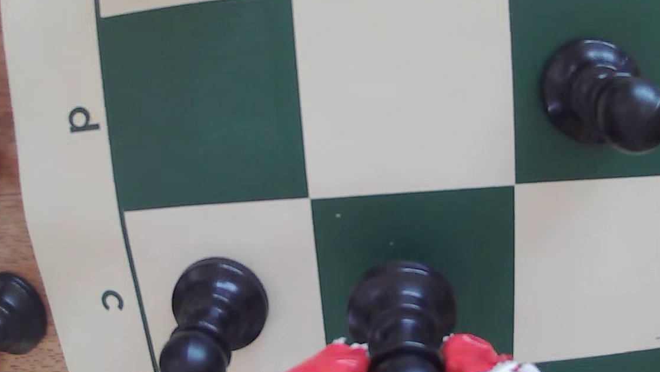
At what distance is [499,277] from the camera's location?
0.134 m

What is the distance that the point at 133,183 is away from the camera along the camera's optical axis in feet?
0.438

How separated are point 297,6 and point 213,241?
47mm

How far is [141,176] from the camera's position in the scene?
5.24 inches

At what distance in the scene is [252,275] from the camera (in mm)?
136

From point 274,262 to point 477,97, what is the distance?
0.048 m

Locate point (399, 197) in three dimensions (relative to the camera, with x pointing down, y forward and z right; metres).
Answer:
(0.002, 0.131, 0.013)

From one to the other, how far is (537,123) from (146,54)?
72mm

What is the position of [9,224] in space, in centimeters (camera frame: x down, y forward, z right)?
(0.7, 13.9, -6.8)

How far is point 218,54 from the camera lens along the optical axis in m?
0.126

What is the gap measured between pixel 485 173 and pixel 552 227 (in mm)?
17

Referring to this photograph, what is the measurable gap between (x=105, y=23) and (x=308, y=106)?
42 millimetres

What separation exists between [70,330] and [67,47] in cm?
6.0

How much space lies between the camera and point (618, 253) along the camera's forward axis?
0.431 ft

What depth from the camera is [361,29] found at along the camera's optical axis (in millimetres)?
123

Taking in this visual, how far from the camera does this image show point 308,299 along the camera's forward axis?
0.451ft

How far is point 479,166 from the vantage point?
0.129 metres

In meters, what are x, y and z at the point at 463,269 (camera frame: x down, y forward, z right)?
(0.016, 0.134, 0.025)
